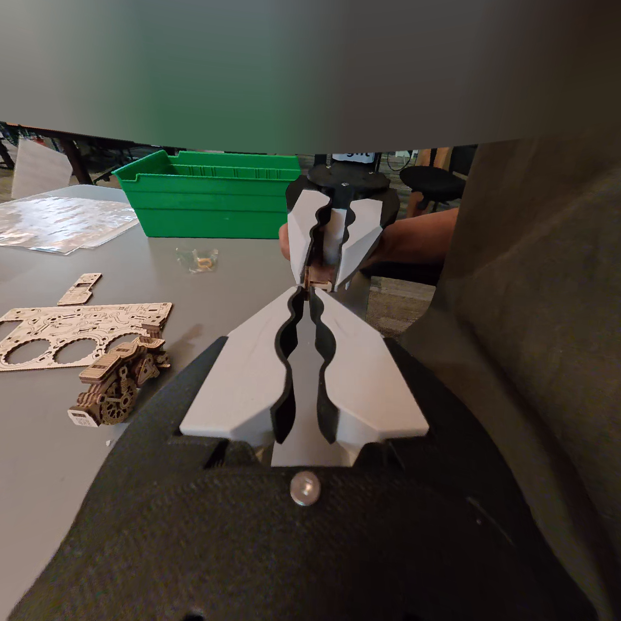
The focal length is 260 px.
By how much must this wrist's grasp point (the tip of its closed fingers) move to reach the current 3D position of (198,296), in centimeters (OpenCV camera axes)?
(-14.1, -0.3, 17.5)

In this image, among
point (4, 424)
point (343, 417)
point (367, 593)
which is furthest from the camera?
point (4, 424)

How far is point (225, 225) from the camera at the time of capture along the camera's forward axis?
0.446 m

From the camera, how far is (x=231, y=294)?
0.335 metres

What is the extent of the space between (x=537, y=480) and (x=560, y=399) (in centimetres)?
4.9

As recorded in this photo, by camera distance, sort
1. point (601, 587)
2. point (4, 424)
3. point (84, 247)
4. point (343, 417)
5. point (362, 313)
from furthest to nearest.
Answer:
1. point (84, 247)
2. point (362, 313)
3. point (4, 424)
4. point (601, 587)
5. point (343, 417)

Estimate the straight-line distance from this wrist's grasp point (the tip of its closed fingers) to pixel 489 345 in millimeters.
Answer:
129

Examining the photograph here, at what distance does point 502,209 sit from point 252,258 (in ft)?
1.065

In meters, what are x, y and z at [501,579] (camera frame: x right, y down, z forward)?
(0.029, 0.041, 0.040)

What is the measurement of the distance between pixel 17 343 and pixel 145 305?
110mm

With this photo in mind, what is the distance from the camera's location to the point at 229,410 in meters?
0.069

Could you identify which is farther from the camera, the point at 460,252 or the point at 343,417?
the point at 460,252

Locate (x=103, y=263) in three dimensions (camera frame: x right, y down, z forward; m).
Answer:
(-0.299, -0.068, 0.376)

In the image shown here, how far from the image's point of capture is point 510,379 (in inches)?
6.20

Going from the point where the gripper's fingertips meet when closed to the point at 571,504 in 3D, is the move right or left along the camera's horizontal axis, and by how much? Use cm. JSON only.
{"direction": "right", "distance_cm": 11.5}

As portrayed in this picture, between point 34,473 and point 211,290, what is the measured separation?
220 mm

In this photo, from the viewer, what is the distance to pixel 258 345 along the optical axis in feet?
0.296

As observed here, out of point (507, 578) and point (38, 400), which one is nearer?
point (507, 578)

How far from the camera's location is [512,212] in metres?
0.173

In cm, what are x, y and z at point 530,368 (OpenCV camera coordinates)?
(11.5, 3.0, 13.7)

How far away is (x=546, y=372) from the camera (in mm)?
127

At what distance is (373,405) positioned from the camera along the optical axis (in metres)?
0.070

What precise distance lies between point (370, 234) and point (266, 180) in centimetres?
28.6

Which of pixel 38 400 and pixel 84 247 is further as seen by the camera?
pixel 84 247

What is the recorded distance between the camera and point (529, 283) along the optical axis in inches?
5.89

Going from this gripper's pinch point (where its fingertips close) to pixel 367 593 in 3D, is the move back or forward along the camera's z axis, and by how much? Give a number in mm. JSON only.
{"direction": "back", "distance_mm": 114}

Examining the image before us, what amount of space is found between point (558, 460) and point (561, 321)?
0.218ft
